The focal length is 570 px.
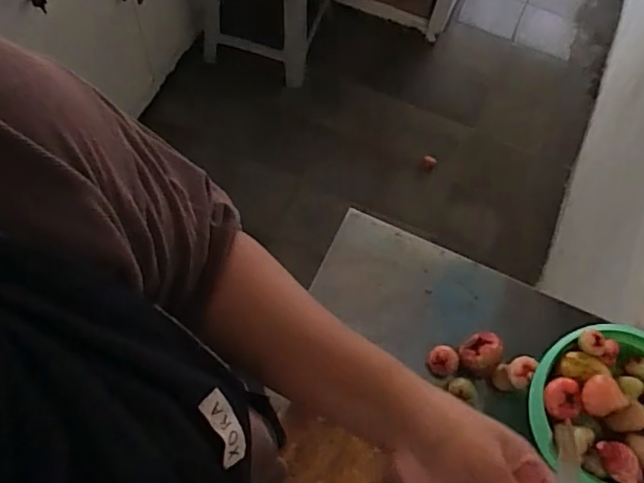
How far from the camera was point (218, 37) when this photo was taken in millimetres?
1778

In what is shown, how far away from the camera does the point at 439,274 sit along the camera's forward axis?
2.588 ft

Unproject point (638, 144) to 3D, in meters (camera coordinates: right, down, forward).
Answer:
(0.764, -0.235, 1.427)

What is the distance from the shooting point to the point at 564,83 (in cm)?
194.6

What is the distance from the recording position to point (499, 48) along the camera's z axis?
2.021 meters

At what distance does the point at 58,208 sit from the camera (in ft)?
0.748

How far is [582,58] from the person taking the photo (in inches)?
77.15

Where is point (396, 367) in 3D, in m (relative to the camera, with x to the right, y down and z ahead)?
(0.052, 0.087, 0.398)

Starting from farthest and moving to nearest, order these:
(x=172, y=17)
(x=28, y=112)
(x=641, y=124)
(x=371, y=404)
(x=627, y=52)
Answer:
(x=627, y=52) → (x=172, y=17) → (x=641, y=124) → (x=371, y=404) → (x=28, y=112)

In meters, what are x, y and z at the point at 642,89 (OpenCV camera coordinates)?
(0.862, -0.409, 1.587)

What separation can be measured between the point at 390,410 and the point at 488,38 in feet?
6.316

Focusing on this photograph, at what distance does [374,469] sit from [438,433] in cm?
32.3

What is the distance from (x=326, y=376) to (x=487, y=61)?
5.841ft

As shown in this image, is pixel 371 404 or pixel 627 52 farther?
pixel 627 52

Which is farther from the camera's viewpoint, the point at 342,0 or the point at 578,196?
the point at 342,0

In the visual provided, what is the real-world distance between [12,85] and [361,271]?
0.594m

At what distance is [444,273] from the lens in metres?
0.789

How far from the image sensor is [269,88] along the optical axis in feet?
5.841

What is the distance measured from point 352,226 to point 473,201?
99.9cm

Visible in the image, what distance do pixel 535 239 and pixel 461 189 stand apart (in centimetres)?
25.5

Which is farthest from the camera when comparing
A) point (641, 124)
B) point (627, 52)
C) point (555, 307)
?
point (627, 52)

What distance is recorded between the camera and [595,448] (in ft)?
2.023

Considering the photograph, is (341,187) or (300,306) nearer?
(300,306)
